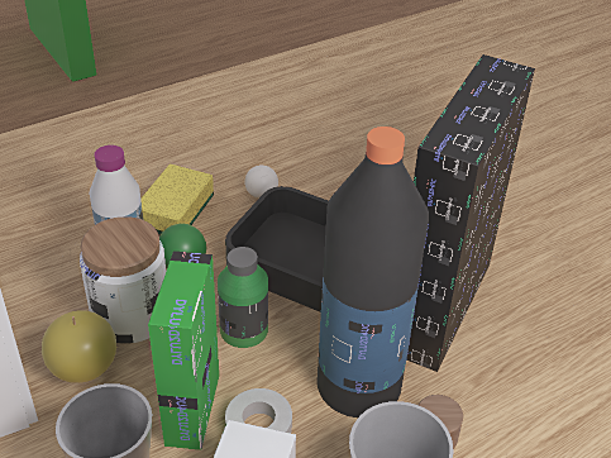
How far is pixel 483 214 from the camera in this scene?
2.737 ft

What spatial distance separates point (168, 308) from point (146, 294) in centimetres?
15.9

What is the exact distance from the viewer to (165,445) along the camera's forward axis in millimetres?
821

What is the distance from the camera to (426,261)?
0.806m

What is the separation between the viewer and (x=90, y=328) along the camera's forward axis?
846 millimetres

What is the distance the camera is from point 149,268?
33.92 inches

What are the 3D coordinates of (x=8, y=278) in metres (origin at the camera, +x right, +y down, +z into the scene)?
(-0.337, 0.056, 0.982)

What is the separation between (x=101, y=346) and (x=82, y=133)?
0.442 meters

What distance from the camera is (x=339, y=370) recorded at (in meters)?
0.813

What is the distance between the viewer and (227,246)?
974mm

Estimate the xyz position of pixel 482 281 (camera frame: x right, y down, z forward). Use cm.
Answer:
(20.9, 6.2, 99.8)

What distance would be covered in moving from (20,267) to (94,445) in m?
0.293

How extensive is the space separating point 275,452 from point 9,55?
2.232m

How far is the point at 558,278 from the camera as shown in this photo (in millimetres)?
1004

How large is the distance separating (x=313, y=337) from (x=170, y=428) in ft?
0.643

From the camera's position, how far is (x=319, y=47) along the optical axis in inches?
54.83

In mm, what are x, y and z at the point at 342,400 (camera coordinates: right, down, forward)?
(36, 168, 840)
